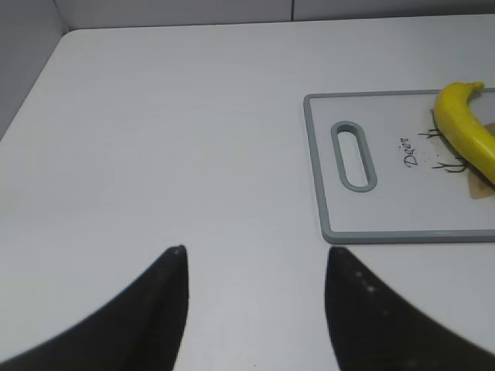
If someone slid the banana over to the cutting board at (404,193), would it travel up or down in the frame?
Down.
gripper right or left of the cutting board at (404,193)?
Left.
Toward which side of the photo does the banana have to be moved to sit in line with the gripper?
Left.
